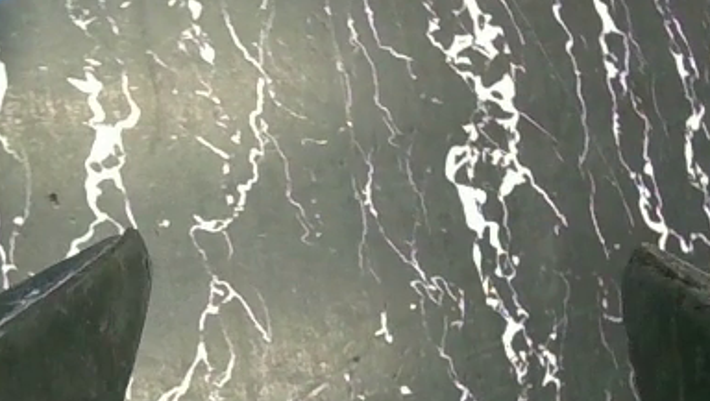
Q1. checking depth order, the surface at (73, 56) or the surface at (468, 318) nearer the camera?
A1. The surface at (73, 56).

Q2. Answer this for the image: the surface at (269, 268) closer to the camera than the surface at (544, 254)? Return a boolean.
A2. True

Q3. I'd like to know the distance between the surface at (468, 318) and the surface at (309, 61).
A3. Roughly 16.3 centimeters.

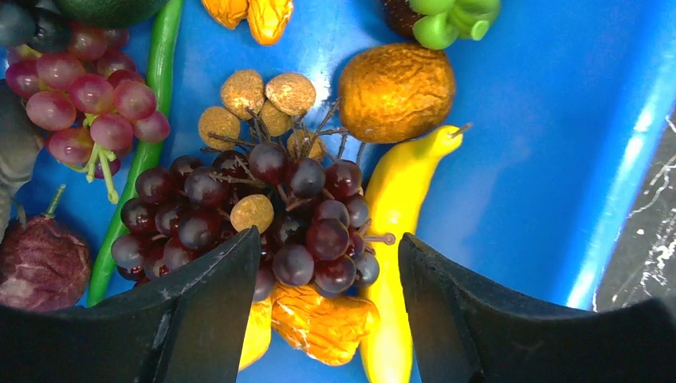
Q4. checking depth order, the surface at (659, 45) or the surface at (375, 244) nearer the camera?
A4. The surface at (659, 45).

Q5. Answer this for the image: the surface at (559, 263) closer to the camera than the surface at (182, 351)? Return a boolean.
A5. False

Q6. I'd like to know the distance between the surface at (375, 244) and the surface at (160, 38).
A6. Roughly 16.3 centimeters.

